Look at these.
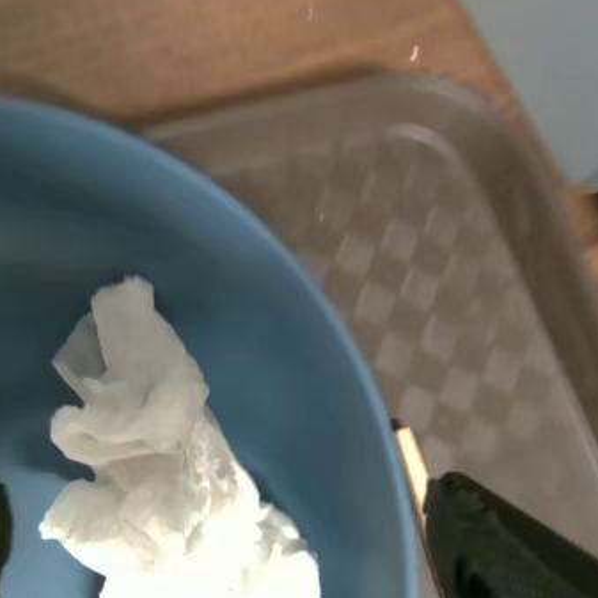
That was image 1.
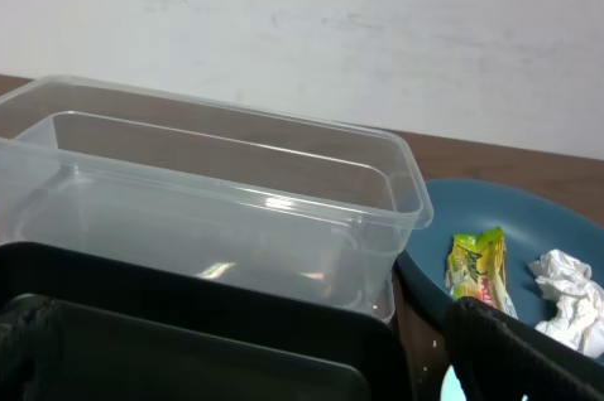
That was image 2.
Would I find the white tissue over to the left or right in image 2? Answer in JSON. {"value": "right"}
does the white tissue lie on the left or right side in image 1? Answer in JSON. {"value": "left"}
